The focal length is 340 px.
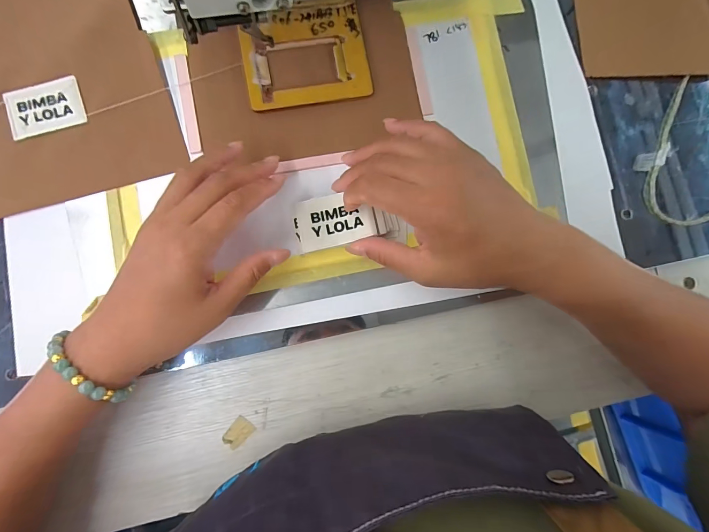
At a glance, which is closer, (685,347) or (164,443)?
(685,347)

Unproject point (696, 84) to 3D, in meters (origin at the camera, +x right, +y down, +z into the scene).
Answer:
(0.326, -0.174, 0.338)

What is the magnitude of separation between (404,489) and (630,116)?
1.222ft

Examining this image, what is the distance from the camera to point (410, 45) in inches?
12.06

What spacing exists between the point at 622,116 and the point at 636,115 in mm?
15

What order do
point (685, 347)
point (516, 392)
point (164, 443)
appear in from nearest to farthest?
point (685, 347), point (164, 443), point (516, 392)

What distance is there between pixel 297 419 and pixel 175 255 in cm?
17.6

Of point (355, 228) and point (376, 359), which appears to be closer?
point (355, 228)

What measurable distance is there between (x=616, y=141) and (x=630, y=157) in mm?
27

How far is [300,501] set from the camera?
181mm

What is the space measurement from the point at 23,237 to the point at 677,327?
0.48 meters

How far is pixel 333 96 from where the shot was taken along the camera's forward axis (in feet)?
0.95

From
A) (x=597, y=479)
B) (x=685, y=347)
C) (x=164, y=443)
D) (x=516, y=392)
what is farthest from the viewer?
(x=516, y=392)

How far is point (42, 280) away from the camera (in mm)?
251

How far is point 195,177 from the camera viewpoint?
222 millimetres

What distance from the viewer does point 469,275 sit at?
0.729 feet

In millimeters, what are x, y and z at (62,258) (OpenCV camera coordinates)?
(-230, -6, 255)

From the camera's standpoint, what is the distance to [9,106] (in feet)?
0.84

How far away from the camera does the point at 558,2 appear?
0.33m

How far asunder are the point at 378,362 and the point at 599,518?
0.560ft

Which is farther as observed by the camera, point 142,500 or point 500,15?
point 500,15

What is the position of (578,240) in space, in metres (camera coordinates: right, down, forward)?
(0.144, -0.017, 0.226)

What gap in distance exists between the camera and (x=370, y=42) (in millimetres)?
297
